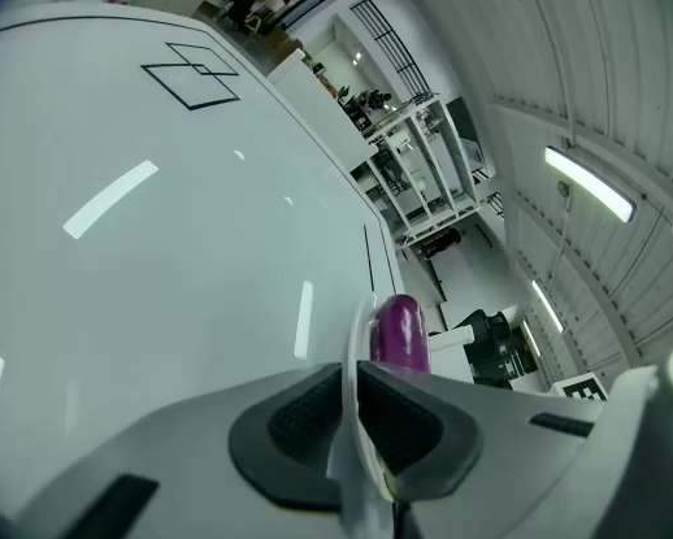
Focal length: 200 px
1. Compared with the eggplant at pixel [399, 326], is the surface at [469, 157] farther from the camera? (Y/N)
Y
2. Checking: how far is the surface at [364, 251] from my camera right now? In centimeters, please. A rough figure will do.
Somewhere near 27cm.
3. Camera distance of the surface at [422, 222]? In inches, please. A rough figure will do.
Its depth is about 125in.
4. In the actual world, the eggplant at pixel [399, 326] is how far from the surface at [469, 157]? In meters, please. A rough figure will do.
3.20m
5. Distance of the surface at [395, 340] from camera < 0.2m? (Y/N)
Y
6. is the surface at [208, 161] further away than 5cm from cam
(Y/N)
Y
